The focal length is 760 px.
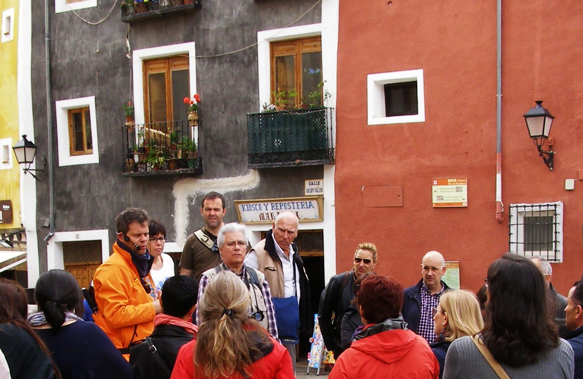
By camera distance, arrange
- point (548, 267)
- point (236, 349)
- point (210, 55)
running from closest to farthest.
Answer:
point (236, 349)
point (548, 267)
point (210, 55)

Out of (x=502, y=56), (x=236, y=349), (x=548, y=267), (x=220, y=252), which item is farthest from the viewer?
(x=502, y=56)

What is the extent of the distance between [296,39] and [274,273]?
7.62 metres

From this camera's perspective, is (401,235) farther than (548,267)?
Yes

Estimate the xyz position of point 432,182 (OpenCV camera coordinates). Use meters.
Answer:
(2.23, -0.11, 11.97)

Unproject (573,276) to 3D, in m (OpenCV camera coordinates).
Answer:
(4.01, 1.24, 10.77)

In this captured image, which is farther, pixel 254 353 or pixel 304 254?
pixel 304 254

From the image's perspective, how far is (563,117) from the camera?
11008mm

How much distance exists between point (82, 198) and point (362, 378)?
12.6m

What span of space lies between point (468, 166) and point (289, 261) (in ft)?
19.4

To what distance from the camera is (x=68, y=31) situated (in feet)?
51.6

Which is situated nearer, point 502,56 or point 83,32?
point 502,56

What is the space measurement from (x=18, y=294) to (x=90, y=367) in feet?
1.88

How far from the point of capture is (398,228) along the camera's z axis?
12.2m

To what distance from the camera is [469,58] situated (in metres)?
11.7

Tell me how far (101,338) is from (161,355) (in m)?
0.50

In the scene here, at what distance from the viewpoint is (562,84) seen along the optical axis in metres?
11.0

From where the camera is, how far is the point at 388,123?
12.3 metres

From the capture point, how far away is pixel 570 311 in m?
4.36

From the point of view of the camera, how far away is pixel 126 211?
5.57m

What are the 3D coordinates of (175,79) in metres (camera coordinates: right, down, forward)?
(-2.23, -2.11, 14.55)

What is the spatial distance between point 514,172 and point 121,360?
8.33 meters

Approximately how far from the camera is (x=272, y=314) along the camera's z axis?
5.71 meters
